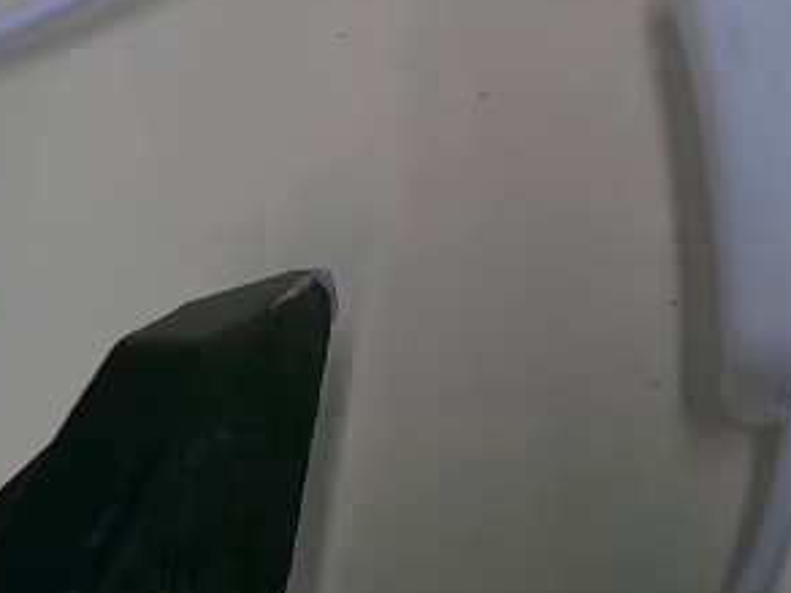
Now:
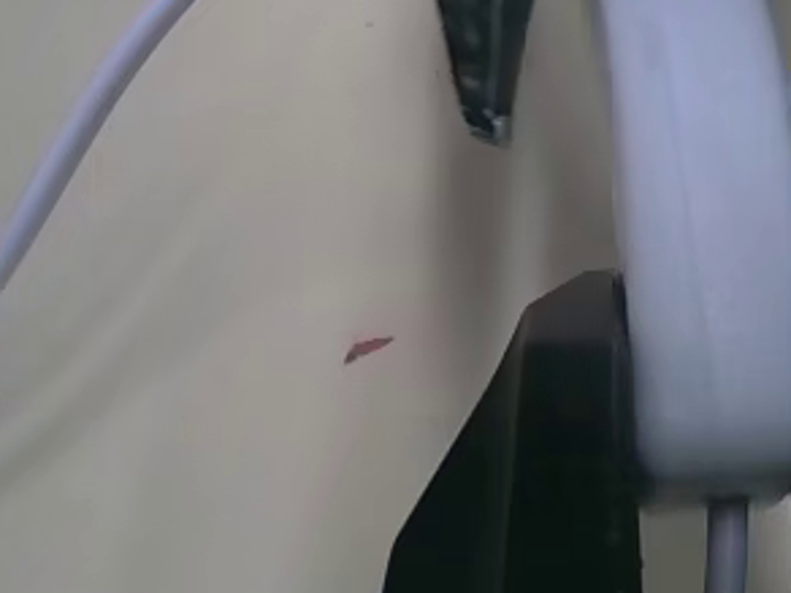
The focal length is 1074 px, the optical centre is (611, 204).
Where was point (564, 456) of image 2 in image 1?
on the gripper
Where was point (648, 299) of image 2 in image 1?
moved
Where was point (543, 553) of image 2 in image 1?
on the gripper
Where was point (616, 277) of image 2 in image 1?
on the gripper
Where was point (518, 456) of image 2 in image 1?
on the gripper
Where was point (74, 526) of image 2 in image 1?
out of view
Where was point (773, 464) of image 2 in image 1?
on the gripper
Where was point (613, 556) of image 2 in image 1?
on the gripper
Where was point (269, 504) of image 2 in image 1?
out of view
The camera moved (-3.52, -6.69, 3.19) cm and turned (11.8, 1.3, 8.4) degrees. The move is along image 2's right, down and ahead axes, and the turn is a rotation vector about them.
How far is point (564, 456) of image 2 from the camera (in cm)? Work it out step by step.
Match in image 1: it moves with the camera, so can't triangulate
Estimated depth ≈ 6.9 cm
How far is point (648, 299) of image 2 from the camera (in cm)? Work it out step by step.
Match in image 1: it moved, so can't triangulate
Estimated depth ≈ 7.4 cm
